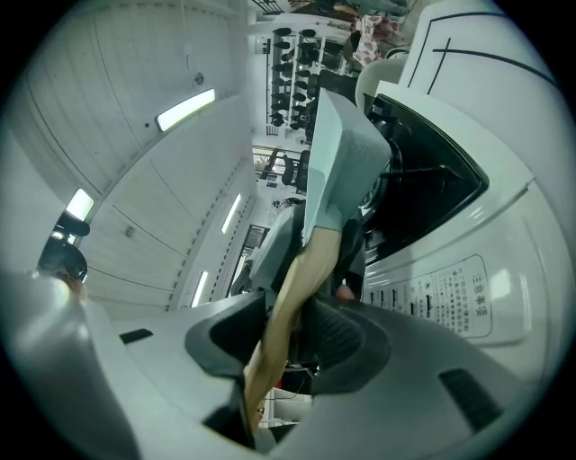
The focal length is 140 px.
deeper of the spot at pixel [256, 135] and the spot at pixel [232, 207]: the spot at pixel [256, 135]
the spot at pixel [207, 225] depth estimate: 267 centimetres
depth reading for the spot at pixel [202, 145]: 197 centimetres
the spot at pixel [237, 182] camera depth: 349 centimetres
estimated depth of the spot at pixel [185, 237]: 219 centimetres
